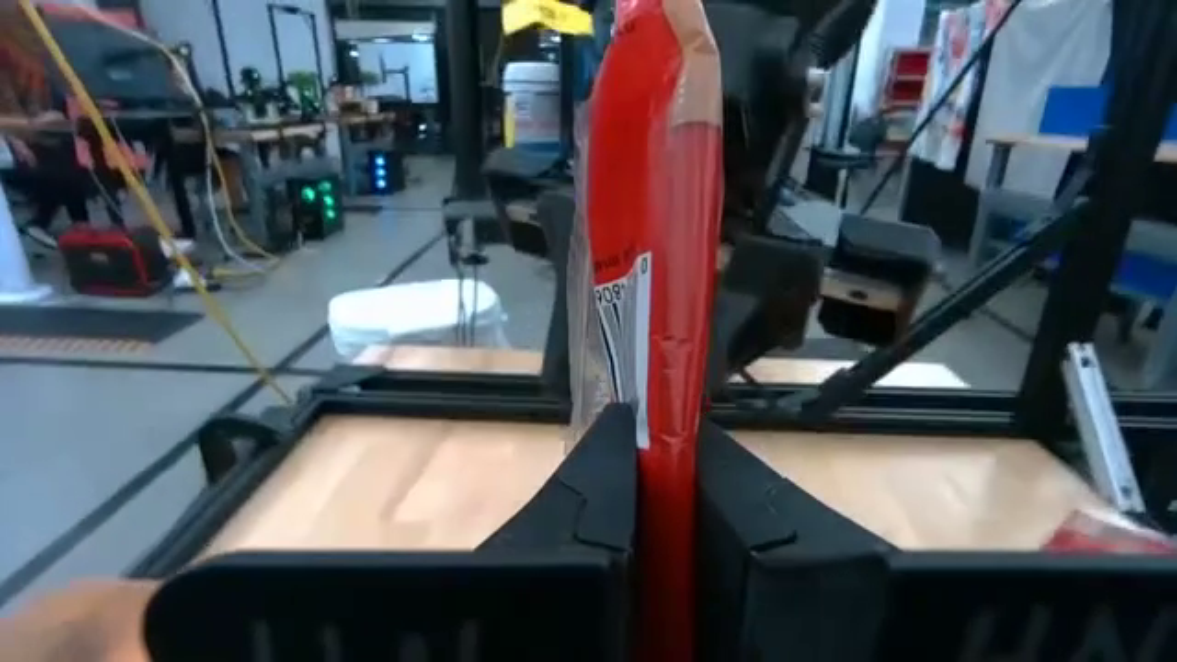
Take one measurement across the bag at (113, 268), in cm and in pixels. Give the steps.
Real span ≈ 38.6 cm
Edge pixels: (113, 294), (115, 228)
Span in pixels = sqrt((115 - 113)^2 + (294 - 228)^2) = 66 px
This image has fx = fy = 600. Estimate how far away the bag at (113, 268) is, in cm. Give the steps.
Depth = focal length * real span / span in pixels = 600 * 38.6 / 66 = 350.9 cm
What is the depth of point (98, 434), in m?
2.121
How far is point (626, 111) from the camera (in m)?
0.102
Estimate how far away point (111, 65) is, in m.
3.422
